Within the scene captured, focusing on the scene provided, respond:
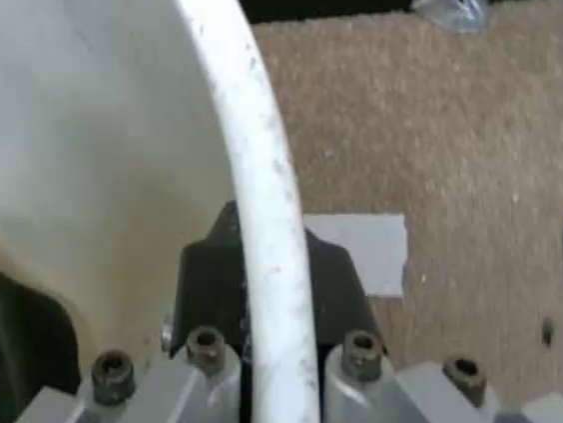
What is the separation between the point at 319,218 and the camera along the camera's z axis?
1.315 ft

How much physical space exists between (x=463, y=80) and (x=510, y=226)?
0.315 feet

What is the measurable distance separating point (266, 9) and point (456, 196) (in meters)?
0.21

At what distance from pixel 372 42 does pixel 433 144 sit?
89mm

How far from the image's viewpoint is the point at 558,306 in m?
0.35

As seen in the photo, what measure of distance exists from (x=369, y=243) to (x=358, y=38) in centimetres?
14.2

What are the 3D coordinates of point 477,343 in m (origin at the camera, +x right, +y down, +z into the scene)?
(0.132, 0.068, 0.350)

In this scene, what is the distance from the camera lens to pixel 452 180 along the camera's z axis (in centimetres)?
38.6

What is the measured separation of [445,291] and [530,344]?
0.188ft

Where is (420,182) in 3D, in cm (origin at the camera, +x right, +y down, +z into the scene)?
(10.5, -1.7, 39.1)

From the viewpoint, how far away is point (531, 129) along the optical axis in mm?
386

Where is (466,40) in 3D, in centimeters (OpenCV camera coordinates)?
(14.9, -10.5, 41.6)

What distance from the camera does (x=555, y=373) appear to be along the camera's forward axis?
337 millimetres

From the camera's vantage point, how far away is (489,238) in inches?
14.54

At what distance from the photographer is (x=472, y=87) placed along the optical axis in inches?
15.89

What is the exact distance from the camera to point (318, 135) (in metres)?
0.42

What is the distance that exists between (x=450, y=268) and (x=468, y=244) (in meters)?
0.02

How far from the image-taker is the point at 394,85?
16.46 inches
